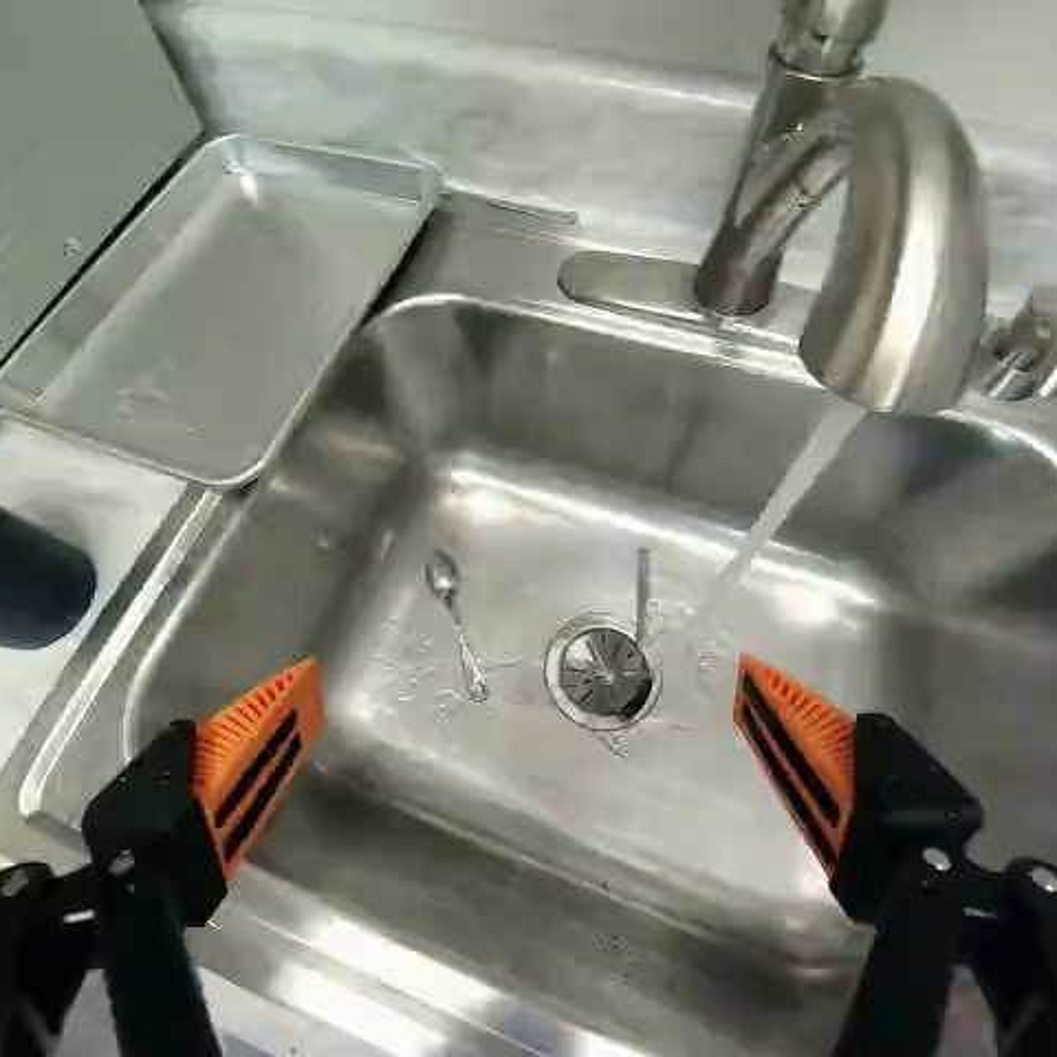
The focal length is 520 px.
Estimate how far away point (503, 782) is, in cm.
46.6
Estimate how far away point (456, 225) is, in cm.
41.7
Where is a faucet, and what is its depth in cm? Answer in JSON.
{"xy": [892, 340], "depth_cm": 14.8}
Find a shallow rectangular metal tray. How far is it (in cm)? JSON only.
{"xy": [192, 340], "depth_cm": 38.3}
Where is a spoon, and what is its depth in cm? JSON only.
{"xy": [443, 578], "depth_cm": 51.8}
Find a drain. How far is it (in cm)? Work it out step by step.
Position in the image: (604, 681)
Opposite edges: (563, 629), (633, 722)
Span in pixels = sqrt((633 - 563)^2 + (722 - 629)^2) = 116 px
True span: about 10.7 cm
Depth = focal length * true span / span in pixels = 520 * 10.7 / 116 = 48.0 cm
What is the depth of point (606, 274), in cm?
38.6
